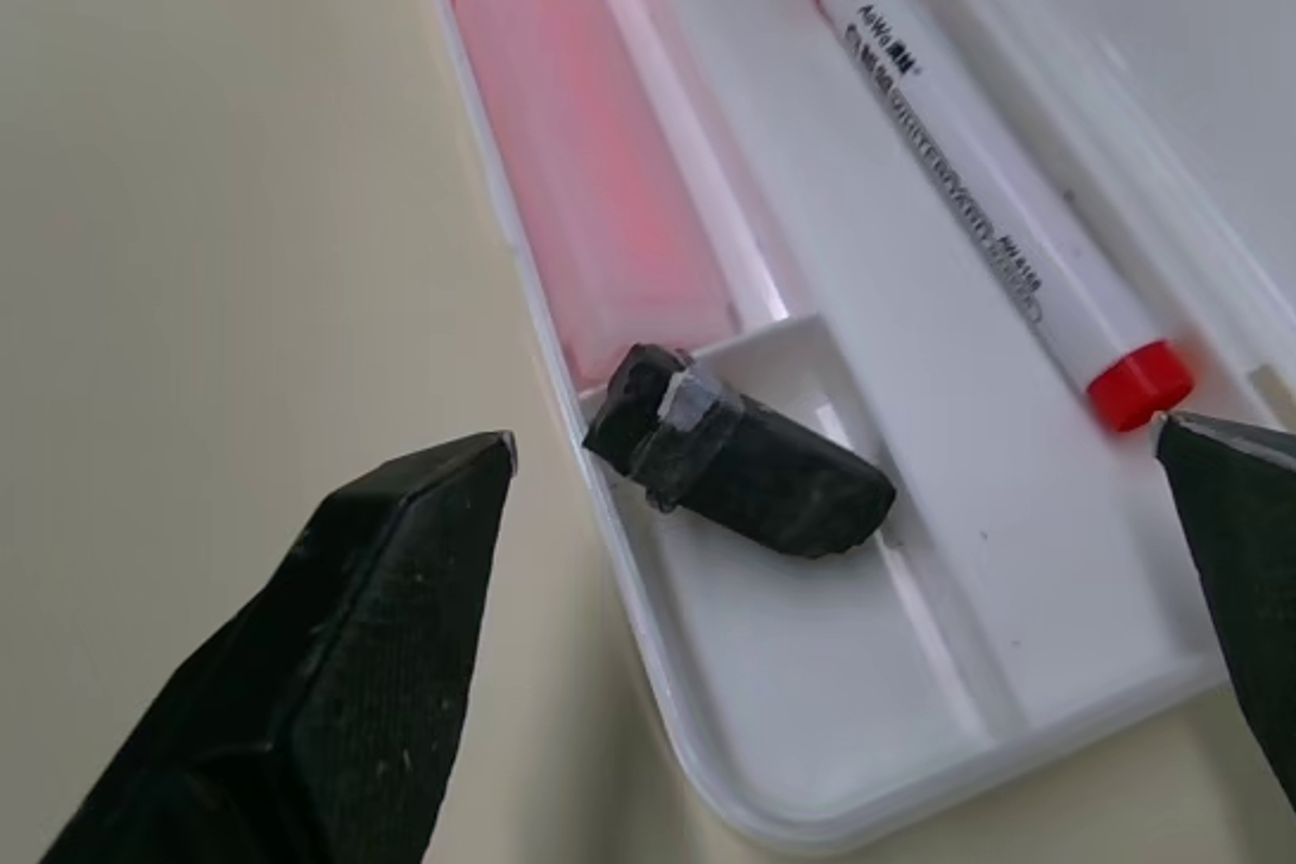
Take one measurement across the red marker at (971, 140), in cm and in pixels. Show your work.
Real size ≈ 1.4 cm
Edge pixels: (928, 173), (999, 121)
Size in pixels = √((999 - 928)² + (173 - 121)²) = 88 px
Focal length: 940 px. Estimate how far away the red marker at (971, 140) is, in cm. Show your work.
Distance = focal length × real size / size in pixels = 940 × 1.4 / 88 = 15.0 cm
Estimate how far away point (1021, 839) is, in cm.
11.2
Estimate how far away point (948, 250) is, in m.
0.155
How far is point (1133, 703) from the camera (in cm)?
12.0
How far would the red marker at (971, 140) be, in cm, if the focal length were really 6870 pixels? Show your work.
Distance = focal length × real size / size in pixels = 6870 × 1.4 / 88 = 109.3 cm
